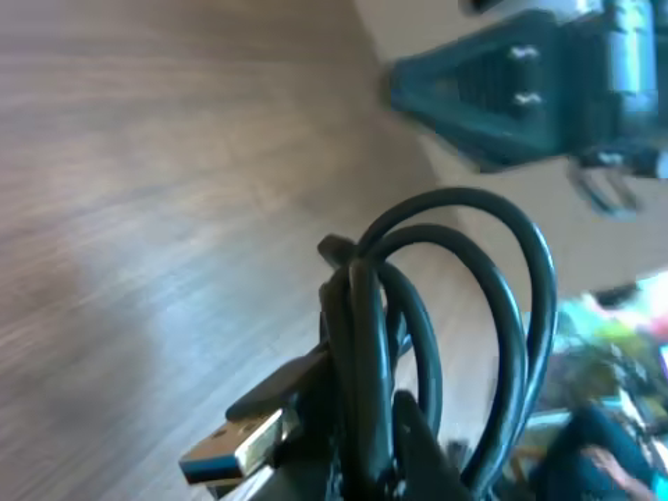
Of the surface at (458, 337) and the flat silver-tipped plug seen at (233, 448), the lower depth value goes to the flat silver-tipped plug seen at (233, 448).
Along the optical axis, the surface at (409, 258) is offset behind the surface at (11, 437) by 38.3 cm.
The actual distance between the flat silver-tipped plug seen at (233, 448) and the surface at (245, 185) is close to 33.4 cm.
The distance between the camera and the surface at (67, 210) comes out to 26.7 cm.
For the surface at (245, 185) versus the surface at (22, 102), closer to the camera is the surface at (22, 102).
The distance of the surface at (192, 206) from the surface at (409, 258) is about 33.2 cm.
The 3D distance between the surface at (67, 210) and the surface at (11, 437) comes to 12.0 cm.
